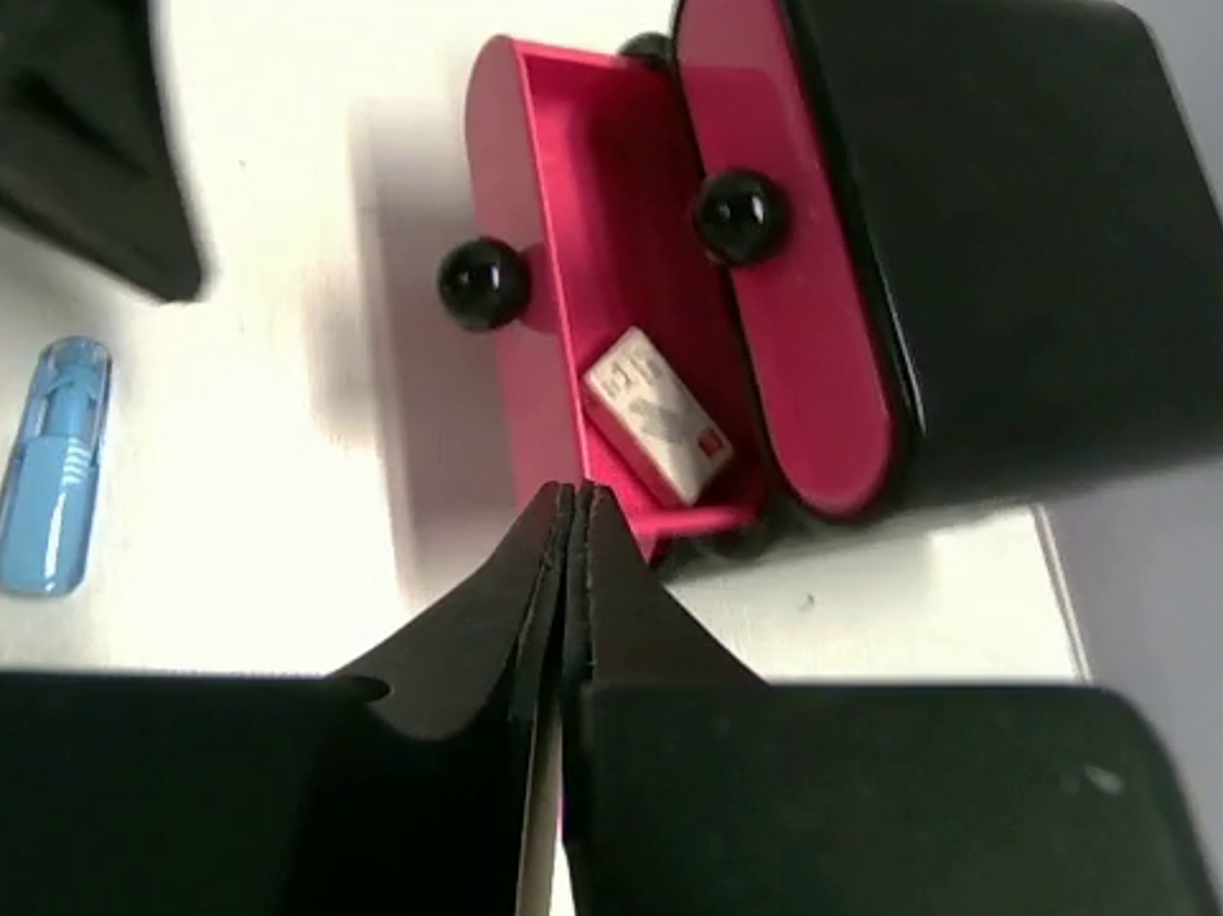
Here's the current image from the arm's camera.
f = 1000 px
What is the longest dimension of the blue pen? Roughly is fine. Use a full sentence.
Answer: The true length of the blue pen, not its pixel size, is 8 cm.
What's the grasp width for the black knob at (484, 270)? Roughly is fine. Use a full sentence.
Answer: The black knob at (484, 270) is roughly 3 cm across.
